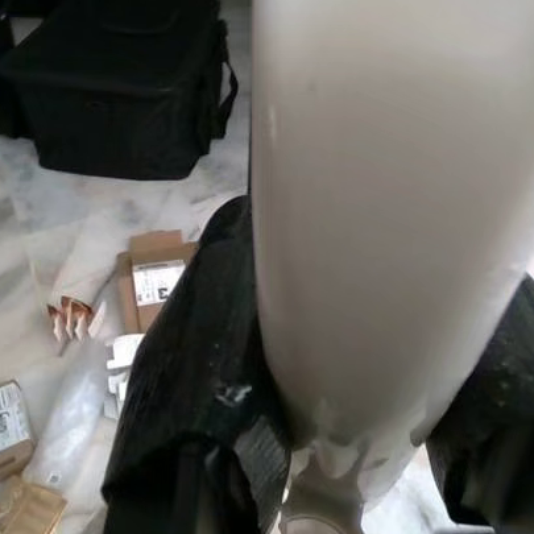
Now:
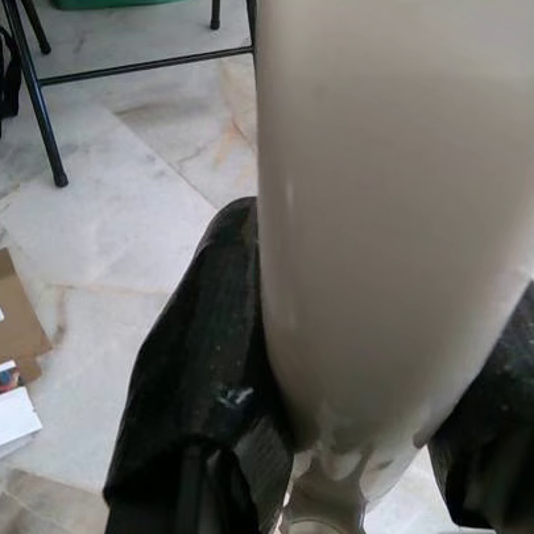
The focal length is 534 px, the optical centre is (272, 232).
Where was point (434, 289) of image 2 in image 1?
moved
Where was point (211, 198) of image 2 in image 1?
hidden
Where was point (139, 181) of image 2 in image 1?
hidden
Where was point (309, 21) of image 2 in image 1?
moved
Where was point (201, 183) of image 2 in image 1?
hidden
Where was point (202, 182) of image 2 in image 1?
hidden
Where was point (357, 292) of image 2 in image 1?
moved
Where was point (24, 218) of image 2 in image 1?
hidden
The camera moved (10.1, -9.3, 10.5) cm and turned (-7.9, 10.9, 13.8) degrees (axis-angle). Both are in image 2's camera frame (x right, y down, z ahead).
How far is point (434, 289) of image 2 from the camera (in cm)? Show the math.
Match in image 1: it moved, so can't triangulate
Depth ≈ 6.6 cm
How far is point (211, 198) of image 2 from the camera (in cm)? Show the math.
Match in image 1: hidden, so can't triangulate
Depth ≈ 99.8 cm
